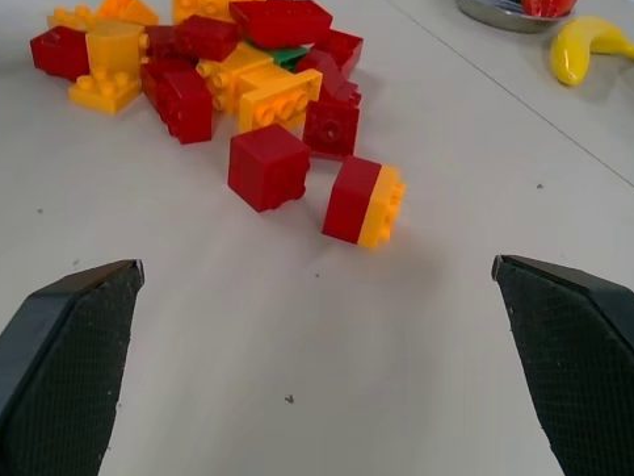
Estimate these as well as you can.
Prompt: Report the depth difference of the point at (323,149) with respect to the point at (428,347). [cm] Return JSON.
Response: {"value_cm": 8.5}

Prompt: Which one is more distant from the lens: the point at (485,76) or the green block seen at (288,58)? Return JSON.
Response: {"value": "point at (485,76)"}

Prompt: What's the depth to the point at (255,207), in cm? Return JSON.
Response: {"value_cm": 27.4}

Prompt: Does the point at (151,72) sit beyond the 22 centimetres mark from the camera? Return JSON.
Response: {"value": true}

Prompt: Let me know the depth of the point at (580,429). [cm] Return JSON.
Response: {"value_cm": 7.6}

